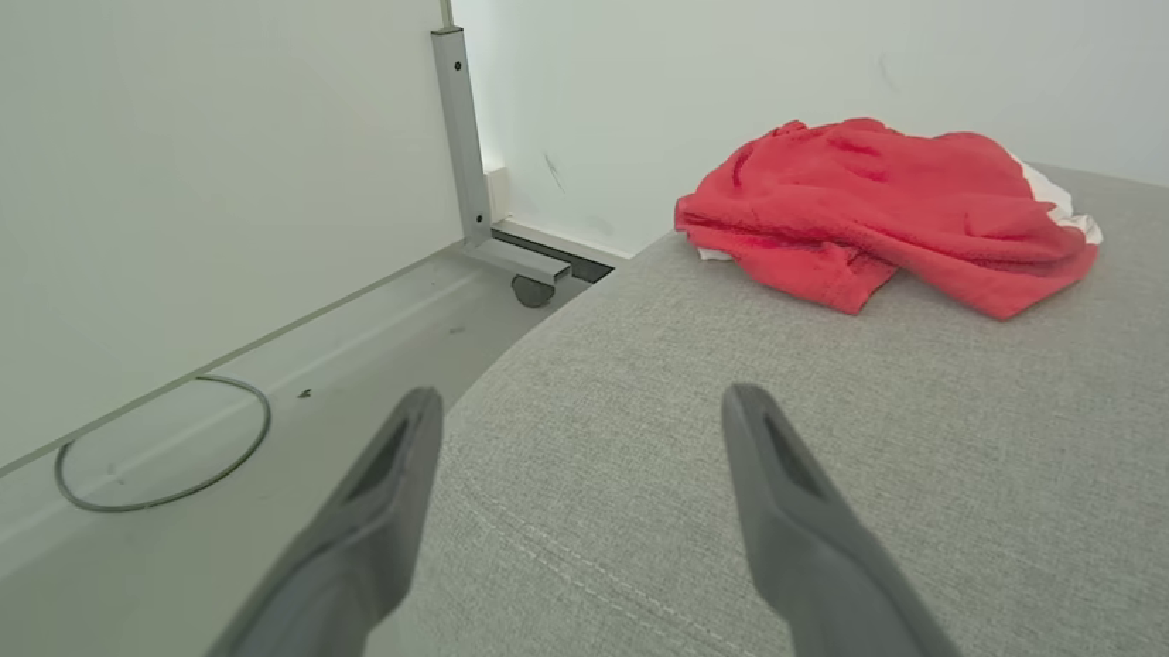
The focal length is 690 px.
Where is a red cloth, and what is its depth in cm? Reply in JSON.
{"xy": [847, 201], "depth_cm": 36.1}
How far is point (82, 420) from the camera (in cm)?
68.1
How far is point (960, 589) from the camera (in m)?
0.226
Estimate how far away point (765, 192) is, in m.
0.409
